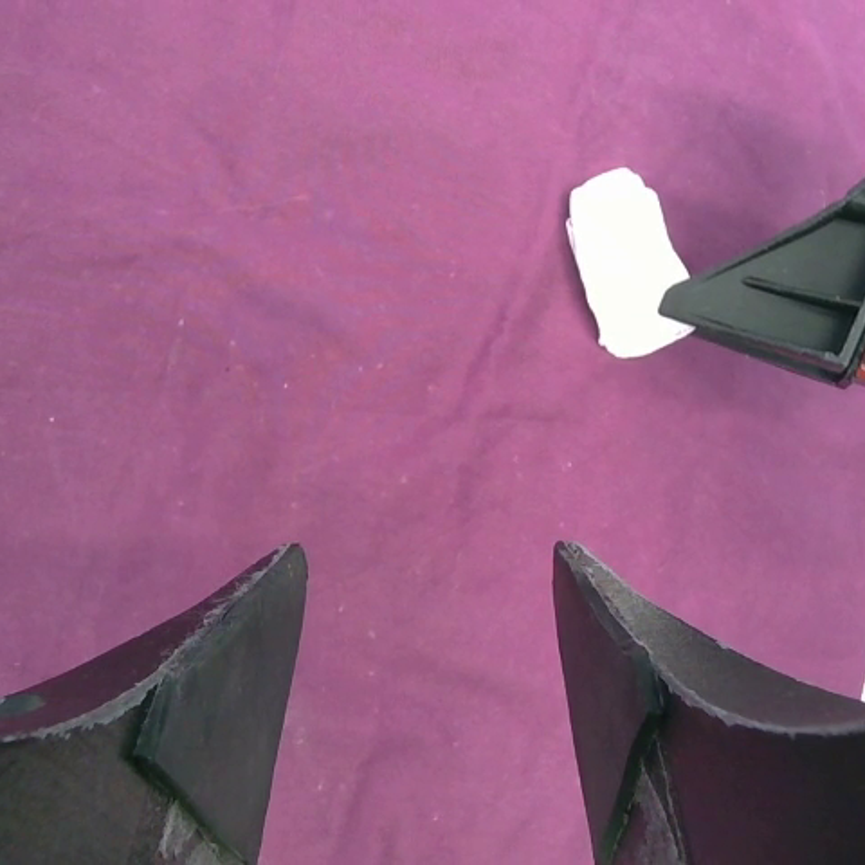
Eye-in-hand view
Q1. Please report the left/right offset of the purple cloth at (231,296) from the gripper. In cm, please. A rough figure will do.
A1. 7 cm to the left, roughly.

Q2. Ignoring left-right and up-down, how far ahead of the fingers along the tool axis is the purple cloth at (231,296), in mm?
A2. That'd be 121 mm.

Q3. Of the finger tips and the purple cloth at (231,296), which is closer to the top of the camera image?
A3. The purple cloth at (231,296) is closer to the top edge than the finger tips.

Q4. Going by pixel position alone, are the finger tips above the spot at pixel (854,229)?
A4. No.

